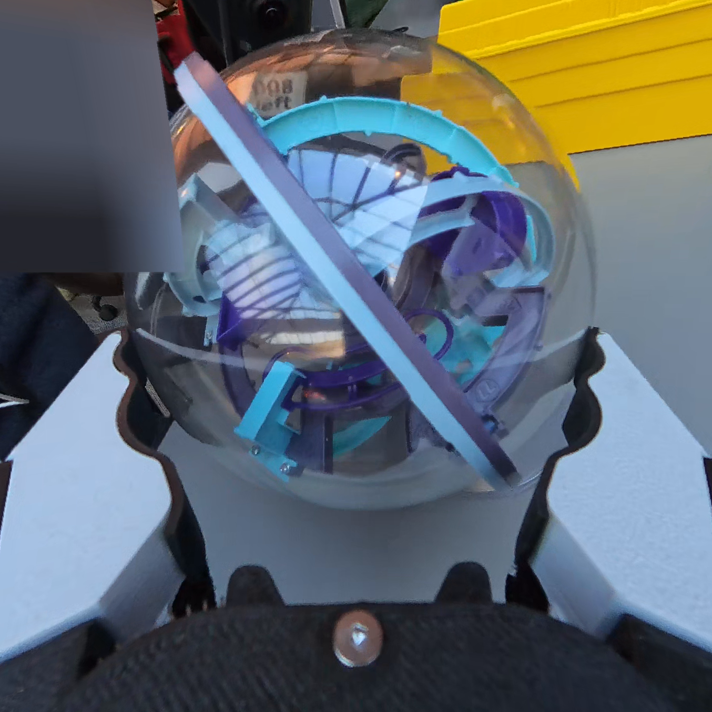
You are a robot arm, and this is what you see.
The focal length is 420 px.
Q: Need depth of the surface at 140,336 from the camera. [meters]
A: 0.111
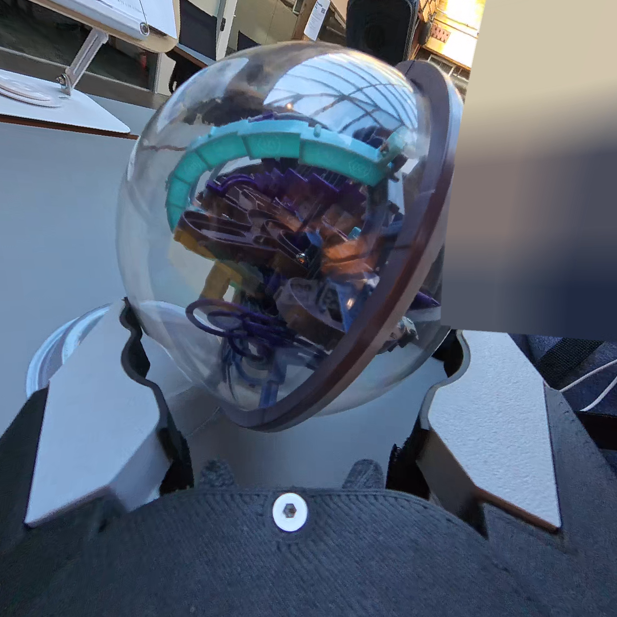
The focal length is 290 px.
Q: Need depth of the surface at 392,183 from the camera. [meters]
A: 0.083
